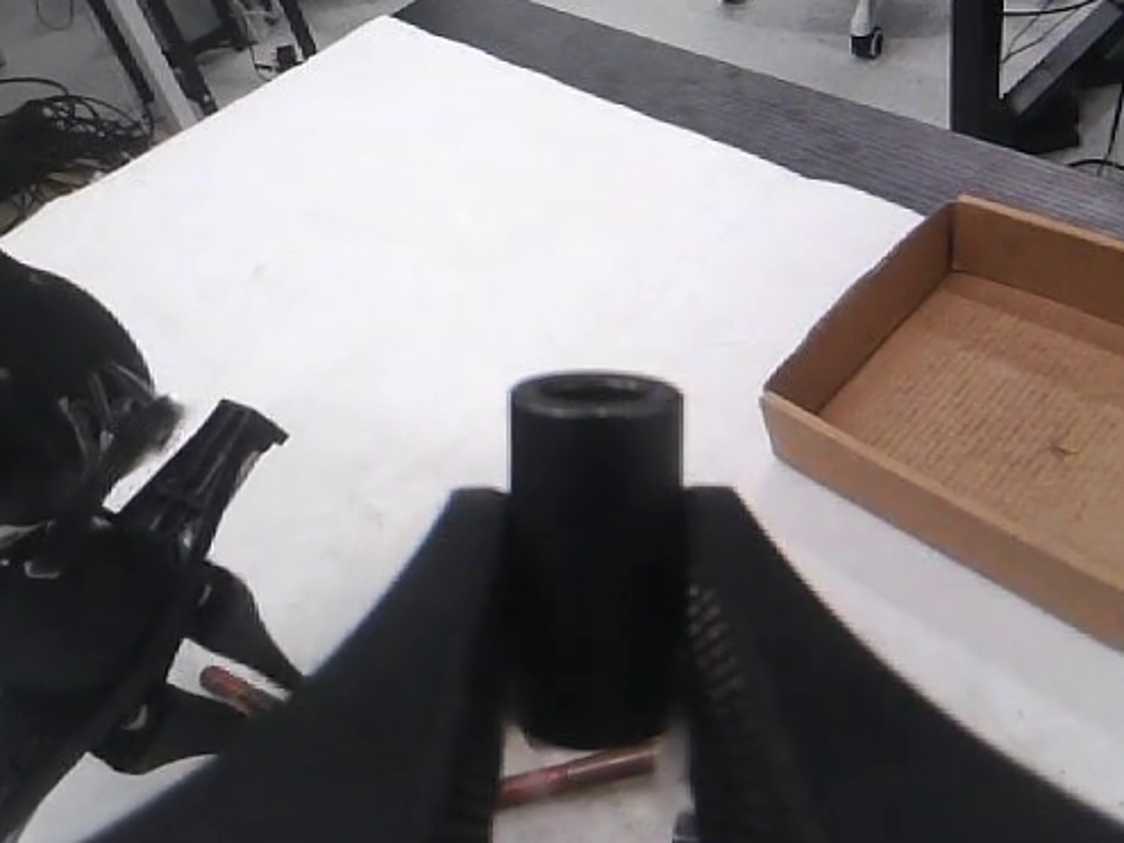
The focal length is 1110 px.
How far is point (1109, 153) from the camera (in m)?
1.660
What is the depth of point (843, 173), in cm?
61.9
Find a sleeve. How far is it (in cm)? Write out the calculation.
Location: (593, 519)
Endpoints: (593, 371), (593, 750)
Size in the image = 750 - 371 = 379 px
True size ~ 3.6 cm
Distance = focal length * true size / size in the image = 1110 * 3.6 / 379 = 10.5 cm
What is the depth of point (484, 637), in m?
0.094
